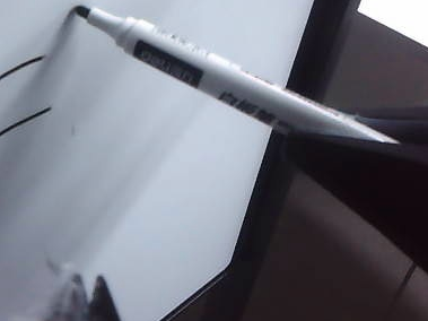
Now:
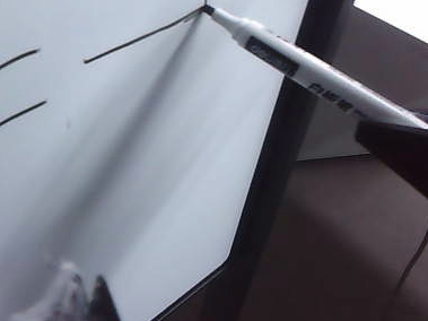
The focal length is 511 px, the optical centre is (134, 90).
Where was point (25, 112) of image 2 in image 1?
[29, 118]
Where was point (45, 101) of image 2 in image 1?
[50, 107]
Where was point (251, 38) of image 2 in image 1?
moved
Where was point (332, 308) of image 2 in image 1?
[334, 312]
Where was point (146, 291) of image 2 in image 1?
[148, 296]
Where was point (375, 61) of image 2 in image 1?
[376, 65]
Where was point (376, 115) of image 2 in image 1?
moved
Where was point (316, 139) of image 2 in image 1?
hidden
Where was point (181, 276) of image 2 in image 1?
[183, 281]
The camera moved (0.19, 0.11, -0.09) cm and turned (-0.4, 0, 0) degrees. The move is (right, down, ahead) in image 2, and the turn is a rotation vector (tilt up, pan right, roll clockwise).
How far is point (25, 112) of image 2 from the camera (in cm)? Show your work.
Match in image 1: (29, 118)
Lens distortion: small
With the camera's turn undone = (29, 118) rotated by (0.4, 0, 0) degrees = (29, 114)
Shift in x = 29 - 25 = 4 px, too small to triangulate
Depth ≈ 22.8 cm
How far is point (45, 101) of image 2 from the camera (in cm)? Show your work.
Match in image 1: (50, 107)
Lens distortion: small
With the camera's turn undone = (50, 107) rotated by (0.4, 0, 0) degrees = (50, 103)
Shift in x = 50 - 45 = 5 px, too small to triangulate
Depth ≈ 23.3 cm
